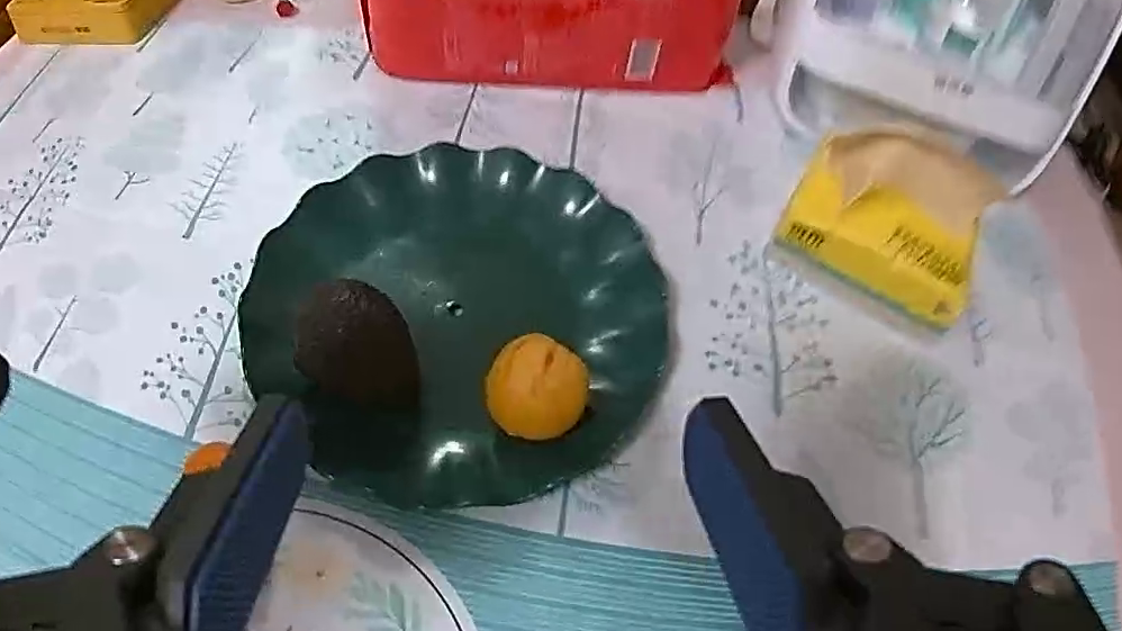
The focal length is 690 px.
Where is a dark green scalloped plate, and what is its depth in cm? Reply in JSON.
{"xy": [494, 246], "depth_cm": 42.7}
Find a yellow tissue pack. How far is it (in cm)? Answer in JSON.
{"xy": [887, 206], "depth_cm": 37.5}
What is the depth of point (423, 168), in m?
0.450
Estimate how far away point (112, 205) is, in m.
0.454
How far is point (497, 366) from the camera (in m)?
0.332
